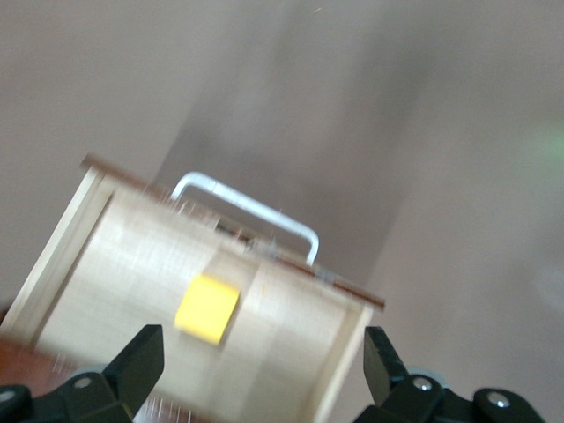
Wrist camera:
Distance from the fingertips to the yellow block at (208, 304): 0.214 m.
